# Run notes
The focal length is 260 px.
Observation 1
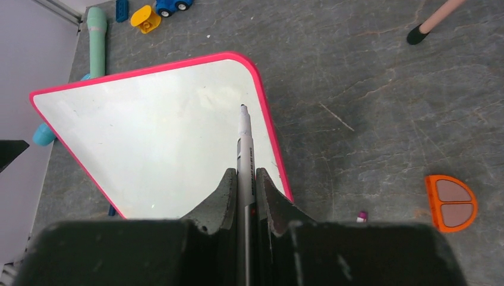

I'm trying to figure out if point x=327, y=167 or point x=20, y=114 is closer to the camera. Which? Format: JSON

{"value": "point x=327, y=167"}

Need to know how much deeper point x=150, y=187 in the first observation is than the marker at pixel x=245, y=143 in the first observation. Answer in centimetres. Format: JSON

{"value_cm": 23.4}

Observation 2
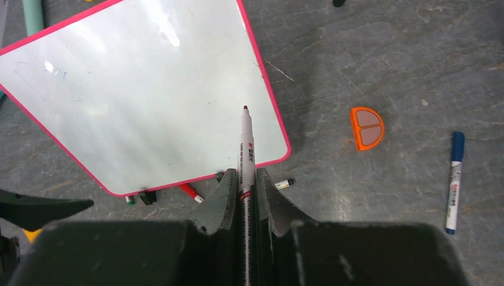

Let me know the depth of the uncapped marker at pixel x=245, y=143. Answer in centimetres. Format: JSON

{"value_cm": 15.5}

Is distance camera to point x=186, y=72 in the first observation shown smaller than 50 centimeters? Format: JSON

{"value": true}

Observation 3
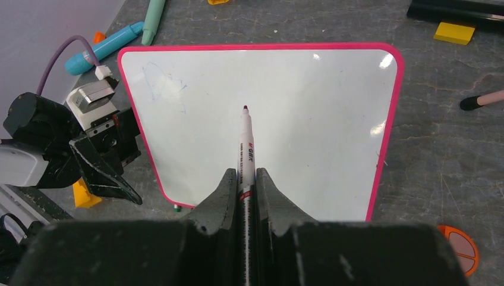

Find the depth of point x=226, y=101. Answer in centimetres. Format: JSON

{"value_cm": 32.4}

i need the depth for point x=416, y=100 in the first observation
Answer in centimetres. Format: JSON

{"value_cm": 34.6}

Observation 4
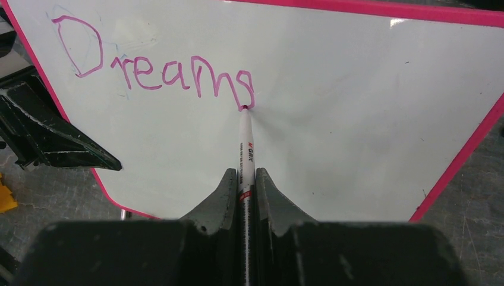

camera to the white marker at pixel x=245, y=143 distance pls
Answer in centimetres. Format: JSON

{"value_cm": 15.4}

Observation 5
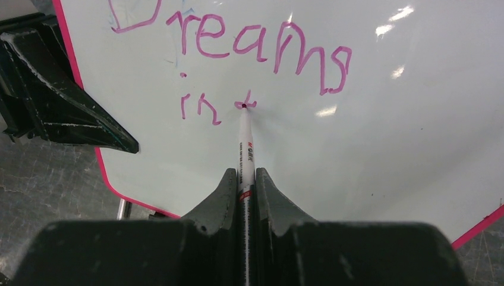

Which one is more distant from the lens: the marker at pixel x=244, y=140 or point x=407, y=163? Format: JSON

{"value": "point x=407, y=163"}

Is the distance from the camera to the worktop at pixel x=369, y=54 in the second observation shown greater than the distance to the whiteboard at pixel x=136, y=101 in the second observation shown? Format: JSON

{"value": true}

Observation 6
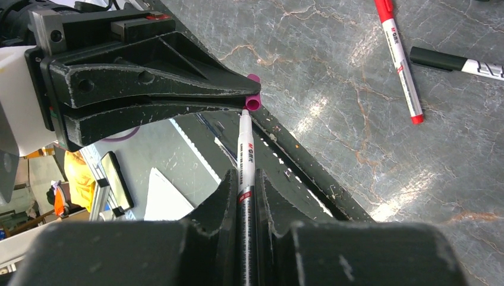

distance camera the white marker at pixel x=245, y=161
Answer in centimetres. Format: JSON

{"value_cm": 14.5}

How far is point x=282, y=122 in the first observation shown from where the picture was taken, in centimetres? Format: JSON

{"value_cm": 42.2}

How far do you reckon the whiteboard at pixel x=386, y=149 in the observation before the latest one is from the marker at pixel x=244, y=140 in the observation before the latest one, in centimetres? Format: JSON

{"value_cm": 10.2}

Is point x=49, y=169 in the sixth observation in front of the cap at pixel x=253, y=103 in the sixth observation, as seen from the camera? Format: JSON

{"value": false}

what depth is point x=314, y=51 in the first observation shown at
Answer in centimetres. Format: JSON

{"value_cm": 42.0}

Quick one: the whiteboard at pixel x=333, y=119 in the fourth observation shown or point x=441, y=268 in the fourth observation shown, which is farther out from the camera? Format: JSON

{"value": "whiteboard at pixel x=333, y=119 in the fourth observation shown"}

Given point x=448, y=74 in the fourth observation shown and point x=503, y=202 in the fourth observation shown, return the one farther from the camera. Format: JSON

{"value": "point x=503, y=202 in the fourth observation shown"}

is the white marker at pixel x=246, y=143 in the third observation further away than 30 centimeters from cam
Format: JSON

{"value": false}

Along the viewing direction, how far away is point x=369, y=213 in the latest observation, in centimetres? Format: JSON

{"value_cm": 28.8}

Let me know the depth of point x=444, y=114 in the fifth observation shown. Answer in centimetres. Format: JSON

{"value_cm": 15.6}

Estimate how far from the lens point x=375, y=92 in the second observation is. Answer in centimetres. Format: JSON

{"value_cm": 40.2}

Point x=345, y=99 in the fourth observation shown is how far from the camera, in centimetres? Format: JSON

{"value_cm": 16.6}

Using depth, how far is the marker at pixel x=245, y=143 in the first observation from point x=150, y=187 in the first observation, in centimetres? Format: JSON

{"value_cm": 28.4}

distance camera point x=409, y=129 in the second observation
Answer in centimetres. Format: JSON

{"value_cm": 38.3}

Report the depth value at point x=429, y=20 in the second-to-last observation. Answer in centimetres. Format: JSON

{"value_cm": 13.2}

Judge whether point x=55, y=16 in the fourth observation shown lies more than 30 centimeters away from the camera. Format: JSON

{"value": false}

